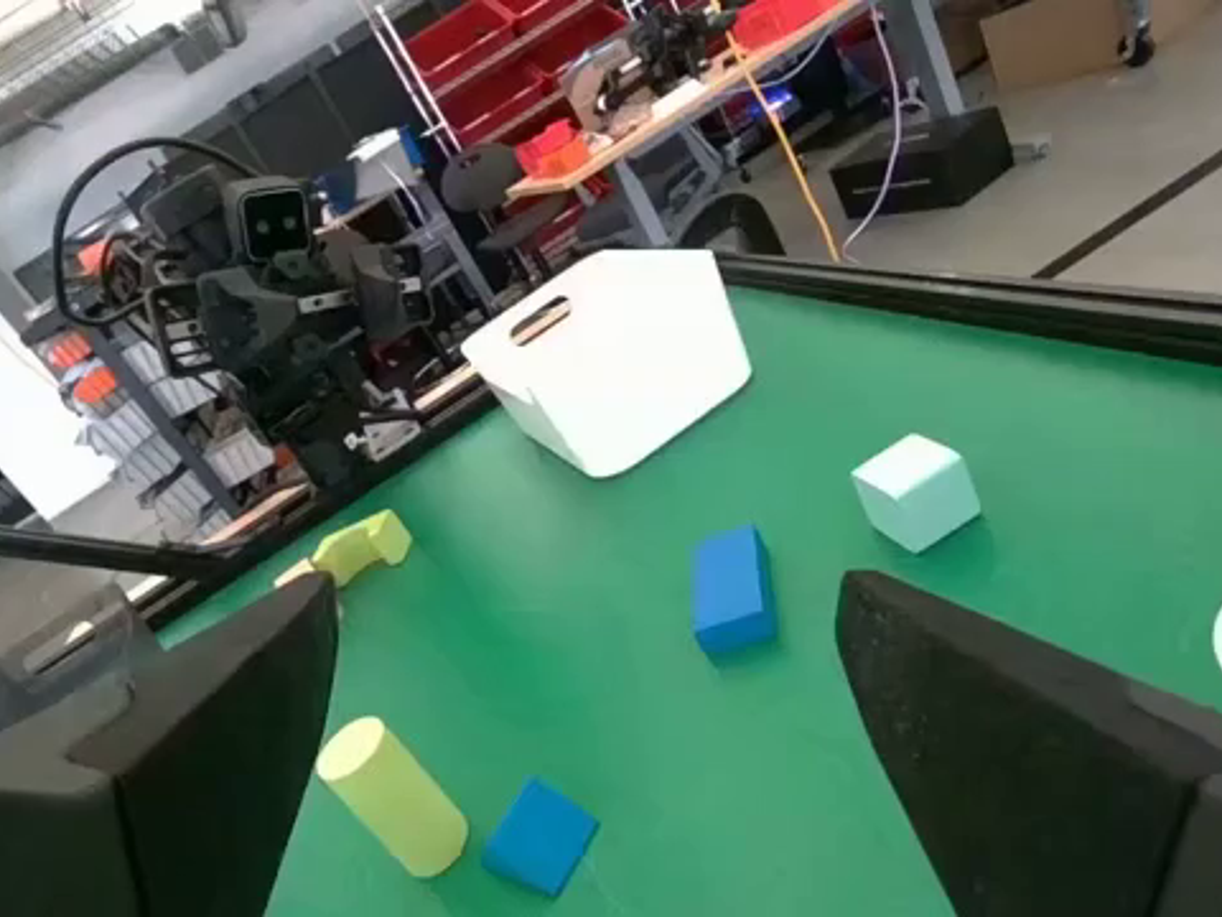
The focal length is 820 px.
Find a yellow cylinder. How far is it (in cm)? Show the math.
Position in the image: (367, 767)
Edge pixels: (336, 734), (454, 858)
Span in pixels = sqrt((454 - 336)^2 + (858 - 734)^2) = 171 px
True span: about 6.4 cm
Depth = focal length * true span / span in pixels = 820 * 6.4 / 171 = 30.7 cm
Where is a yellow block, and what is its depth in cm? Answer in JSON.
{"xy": [375, 538], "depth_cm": 56.8}
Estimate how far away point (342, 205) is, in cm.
383.9
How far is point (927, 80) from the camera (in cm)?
277.7
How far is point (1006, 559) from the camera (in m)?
0.29
